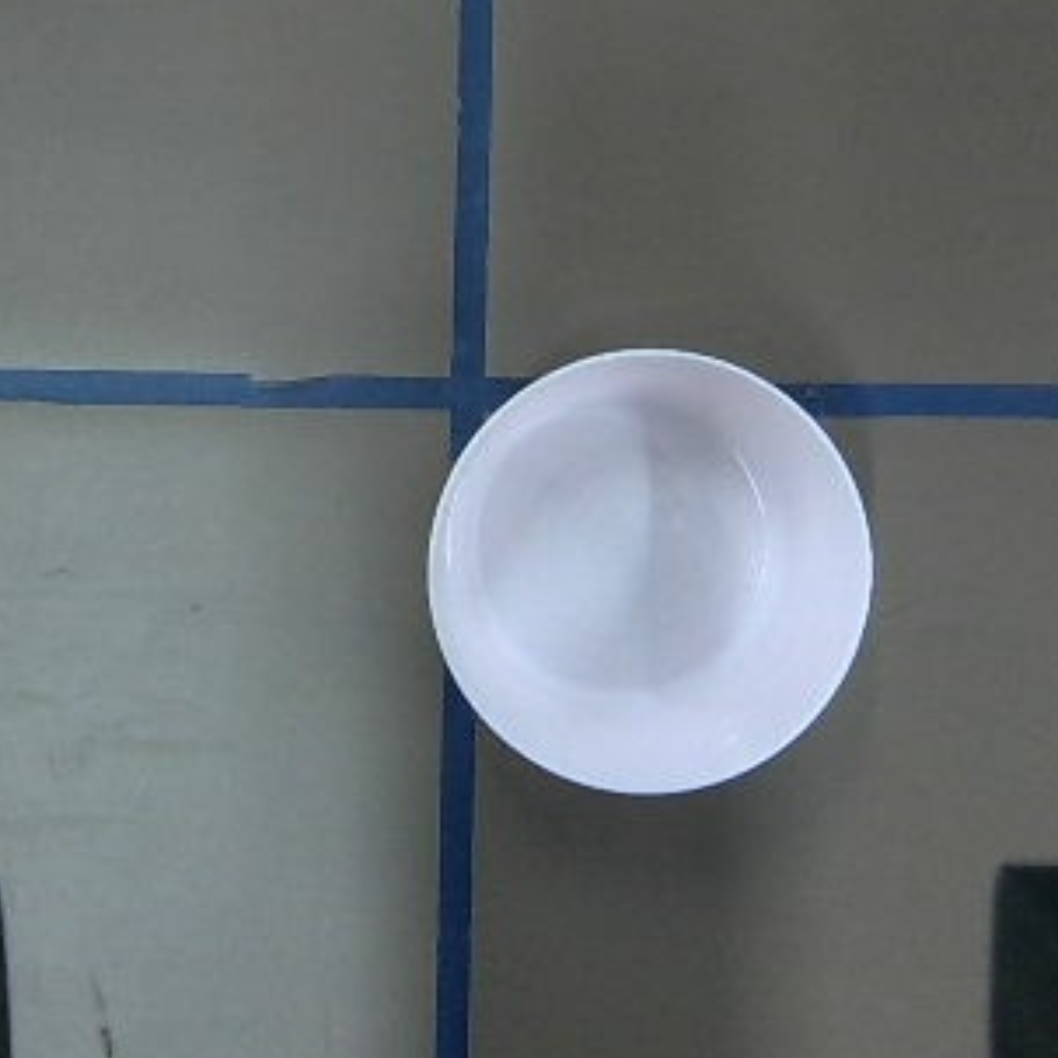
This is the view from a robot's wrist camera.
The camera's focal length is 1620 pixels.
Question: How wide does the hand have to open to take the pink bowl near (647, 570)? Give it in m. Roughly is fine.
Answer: 0.12 m

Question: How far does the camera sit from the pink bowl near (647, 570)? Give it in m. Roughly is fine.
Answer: 0.47 m

